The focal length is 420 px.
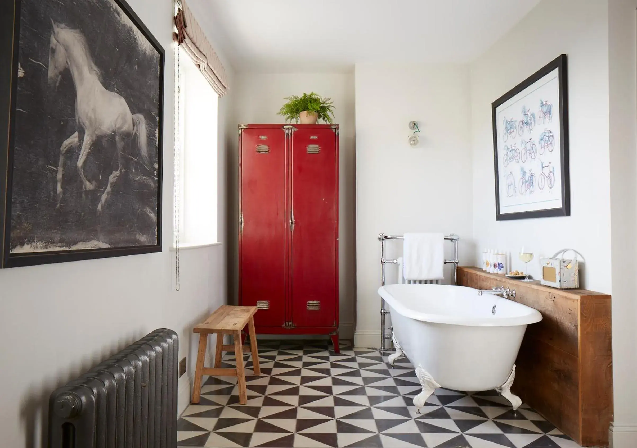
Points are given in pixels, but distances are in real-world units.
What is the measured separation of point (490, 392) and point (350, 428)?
1.21m

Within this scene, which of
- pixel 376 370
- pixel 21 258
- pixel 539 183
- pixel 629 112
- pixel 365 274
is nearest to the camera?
pixel 21 258

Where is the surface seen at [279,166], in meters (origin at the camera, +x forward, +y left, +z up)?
(3.99, 0.38, 0.55)

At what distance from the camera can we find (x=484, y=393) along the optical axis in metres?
2.99

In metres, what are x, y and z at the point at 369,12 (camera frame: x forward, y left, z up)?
(3.20, -0.39, 1.62)

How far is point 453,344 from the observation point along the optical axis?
7.95ft

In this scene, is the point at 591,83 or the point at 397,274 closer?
the point at 591,83

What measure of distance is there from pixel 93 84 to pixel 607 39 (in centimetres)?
259

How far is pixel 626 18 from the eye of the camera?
91.6 inches

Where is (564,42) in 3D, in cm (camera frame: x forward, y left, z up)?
(269, -158, 117)

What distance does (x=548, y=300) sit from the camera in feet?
8.41

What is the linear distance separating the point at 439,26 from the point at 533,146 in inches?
50.3

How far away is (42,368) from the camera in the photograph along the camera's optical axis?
129 centimetres

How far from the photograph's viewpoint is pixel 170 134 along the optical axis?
2.50 meters

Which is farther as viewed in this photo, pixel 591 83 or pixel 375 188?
pixel 375 188

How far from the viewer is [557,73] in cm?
271

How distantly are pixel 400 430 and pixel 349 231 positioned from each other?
2444 mm

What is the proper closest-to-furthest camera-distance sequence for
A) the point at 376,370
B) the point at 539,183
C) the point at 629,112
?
the point at 629,112
the point at 539,183
the point at 376,370

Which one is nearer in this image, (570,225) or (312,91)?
(570,225)

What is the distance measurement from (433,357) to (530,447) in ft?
2.15

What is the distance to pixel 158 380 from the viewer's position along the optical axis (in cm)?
175

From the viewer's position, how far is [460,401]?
282 cm

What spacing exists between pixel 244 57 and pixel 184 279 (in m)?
2.42
